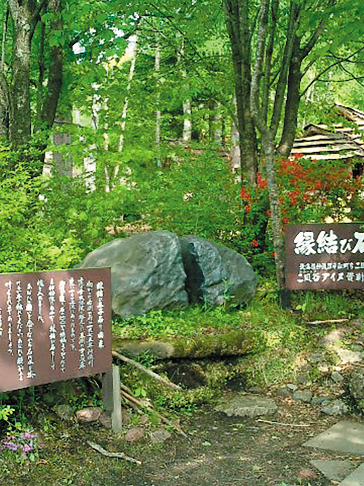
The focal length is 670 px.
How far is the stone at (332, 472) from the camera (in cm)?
395.9
